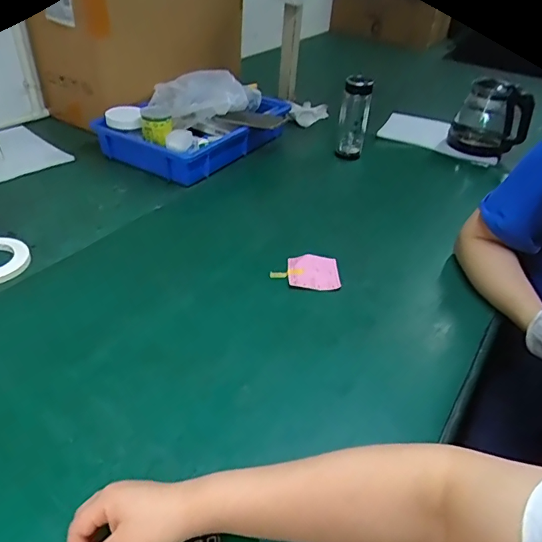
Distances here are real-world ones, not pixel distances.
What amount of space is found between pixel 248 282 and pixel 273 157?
0.558 metres

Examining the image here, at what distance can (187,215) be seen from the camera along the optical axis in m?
0.938

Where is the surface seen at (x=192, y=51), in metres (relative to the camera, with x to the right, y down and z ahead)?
(-0.214, -0.601, 1.298)

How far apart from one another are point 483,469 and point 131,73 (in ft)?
3.793

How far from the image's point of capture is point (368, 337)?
27.41 inches

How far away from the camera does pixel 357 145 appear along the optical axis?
46.86 inches

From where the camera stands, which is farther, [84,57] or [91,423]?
[84,57]

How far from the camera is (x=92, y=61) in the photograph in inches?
44.06

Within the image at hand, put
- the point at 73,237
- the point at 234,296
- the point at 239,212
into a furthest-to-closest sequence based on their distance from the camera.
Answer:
the point at 239,212 → the point at 73,237 → the point at 234,296

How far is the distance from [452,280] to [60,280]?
2.111 feet

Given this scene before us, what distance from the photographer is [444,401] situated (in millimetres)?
656

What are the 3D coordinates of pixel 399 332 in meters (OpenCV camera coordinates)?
(0.192, 0.092, 0.709)

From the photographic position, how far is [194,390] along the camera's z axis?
1.961ft

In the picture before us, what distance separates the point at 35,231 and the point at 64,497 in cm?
53.4

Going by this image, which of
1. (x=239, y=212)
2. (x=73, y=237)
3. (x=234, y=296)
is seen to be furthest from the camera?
(x=239, y=212)

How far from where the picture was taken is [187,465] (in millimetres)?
514

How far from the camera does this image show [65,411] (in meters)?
0.556

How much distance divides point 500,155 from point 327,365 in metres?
0.906

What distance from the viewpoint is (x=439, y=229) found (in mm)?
909

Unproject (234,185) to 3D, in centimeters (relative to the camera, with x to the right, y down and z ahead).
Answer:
(-8.4, -19.8, 109.7)

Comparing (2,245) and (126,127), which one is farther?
(126,127)

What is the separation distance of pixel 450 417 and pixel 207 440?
0.313 metres

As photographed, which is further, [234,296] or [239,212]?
[239,212]
